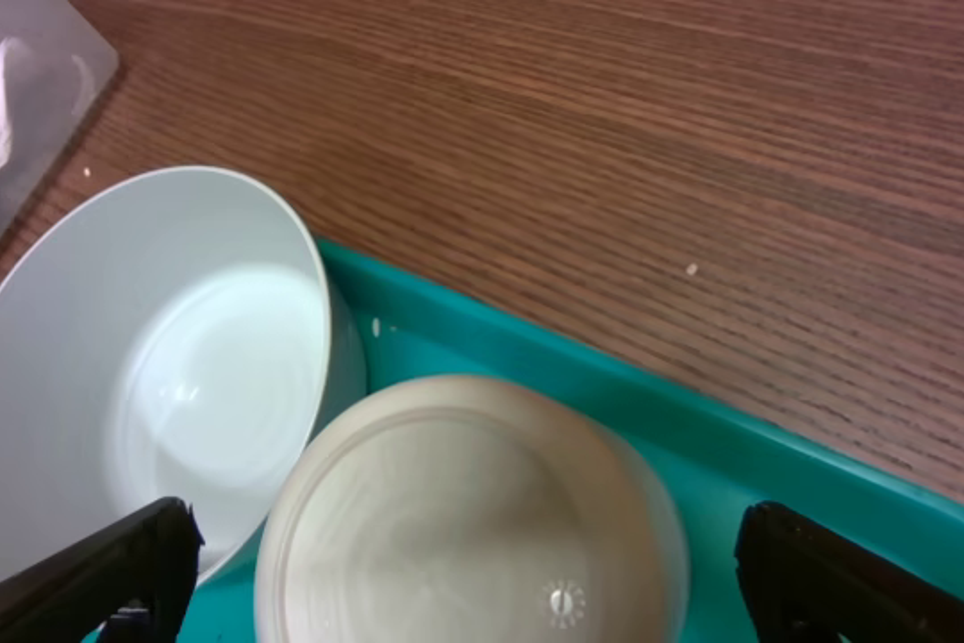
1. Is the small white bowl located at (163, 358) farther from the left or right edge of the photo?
Right
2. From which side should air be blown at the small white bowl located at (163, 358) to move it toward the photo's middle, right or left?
Left
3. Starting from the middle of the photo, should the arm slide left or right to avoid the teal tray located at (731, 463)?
Left
